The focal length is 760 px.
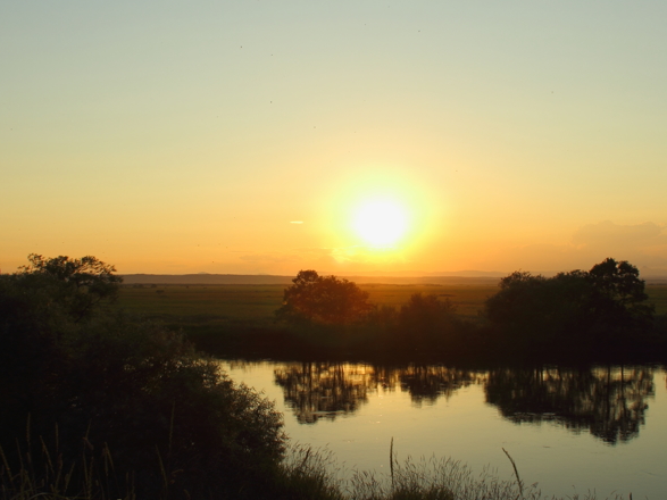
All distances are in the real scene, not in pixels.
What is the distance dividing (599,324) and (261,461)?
36.5 m

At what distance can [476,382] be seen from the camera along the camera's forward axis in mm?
40848

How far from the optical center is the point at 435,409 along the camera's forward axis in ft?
108

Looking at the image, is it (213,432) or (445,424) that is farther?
(445,424)

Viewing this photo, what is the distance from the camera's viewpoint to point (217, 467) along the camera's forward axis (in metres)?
17.5

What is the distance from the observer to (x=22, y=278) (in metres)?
26.9

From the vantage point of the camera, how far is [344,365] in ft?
158

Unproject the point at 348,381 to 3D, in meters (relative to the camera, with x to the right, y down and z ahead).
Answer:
(0.84, 7.14, 41.59)

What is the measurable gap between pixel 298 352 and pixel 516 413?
23.1m

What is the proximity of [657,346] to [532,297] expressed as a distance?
844cm

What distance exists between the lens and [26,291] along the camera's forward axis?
24.2 meters

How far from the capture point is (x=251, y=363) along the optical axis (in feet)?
159

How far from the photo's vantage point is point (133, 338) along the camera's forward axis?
21038mm

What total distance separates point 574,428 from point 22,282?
2007cm

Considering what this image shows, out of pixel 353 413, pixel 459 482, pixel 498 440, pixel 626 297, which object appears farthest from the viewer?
pixel 626 297

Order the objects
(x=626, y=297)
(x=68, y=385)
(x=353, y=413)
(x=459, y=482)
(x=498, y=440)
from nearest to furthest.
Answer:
(x=459, y=482) → (x=68, y=385) → (x=498, y=440) → (x=353, y=413) → (x=626, y=297)

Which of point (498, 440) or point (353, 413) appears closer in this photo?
point (498, 440)

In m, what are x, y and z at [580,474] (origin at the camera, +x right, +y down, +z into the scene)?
(6.96, 6.33, 21.22)

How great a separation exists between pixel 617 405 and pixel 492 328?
18.7 m

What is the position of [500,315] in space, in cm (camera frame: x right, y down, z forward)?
(1145, 450, 5161)

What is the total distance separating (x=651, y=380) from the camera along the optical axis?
40.0 meters

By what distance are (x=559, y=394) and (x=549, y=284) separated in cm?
1596
